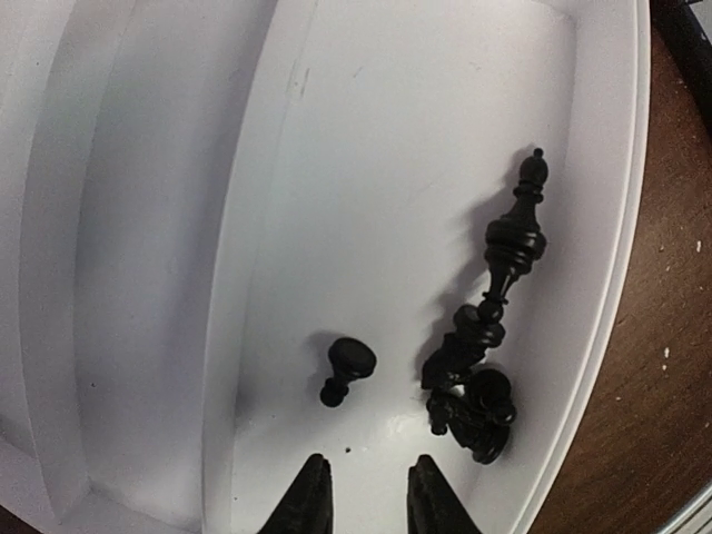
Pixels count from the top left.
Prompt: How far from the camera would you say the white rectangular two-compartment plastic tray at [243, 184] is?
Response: 11.7 centimeters

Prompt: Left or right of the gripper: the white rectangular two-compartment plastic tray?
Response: left

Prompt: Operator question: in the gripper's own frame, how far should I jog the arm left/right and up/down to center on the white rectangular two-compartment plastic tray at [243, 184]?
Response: left 4.2 centimeters, up 6.6 centimeters

